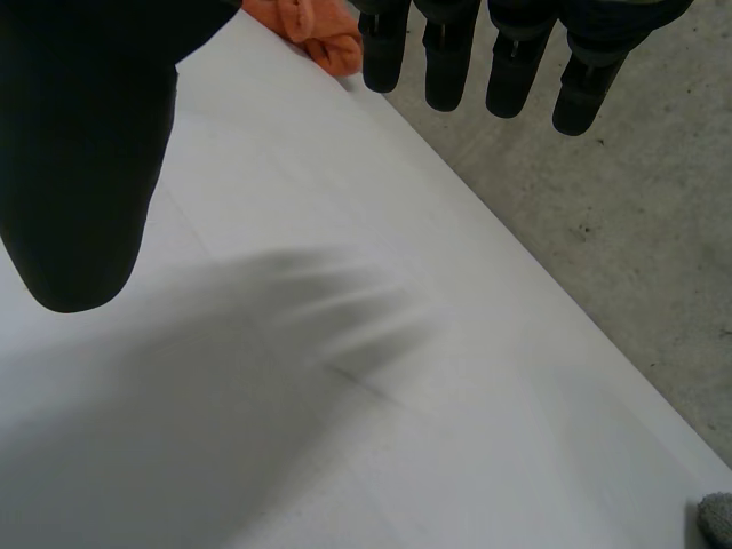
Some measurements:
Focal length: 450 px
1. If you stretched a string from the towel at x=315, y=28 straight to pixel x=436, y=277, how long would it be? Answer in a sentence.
distance from the towel at x=315, y=28 to pixel x=436, y=277 is roughly 37.0 cm
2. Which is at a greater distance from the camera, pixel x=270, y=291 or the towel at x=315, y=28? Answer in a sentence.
Between pixel x=270, y=291 and the towel at x=315, y=28, the more distant from the lens is the towel at x=315, y=28.
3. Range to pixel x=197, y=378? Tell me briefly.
The distance between the lens and pixel x=197, y=378 is 16.1 cm.
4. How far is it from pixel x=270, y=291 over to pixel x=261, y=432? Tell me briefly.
The straight-line distance between pixel x=270, y=291 and pixel x=261, y=432 is 7.5 cm.
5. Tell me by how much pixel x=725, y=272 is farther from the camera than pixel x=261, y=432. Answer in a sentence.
From the viewpoint, pixel x=725, y=272 is farther than pixel x=261, y=432 by approximately 37.8 cm.
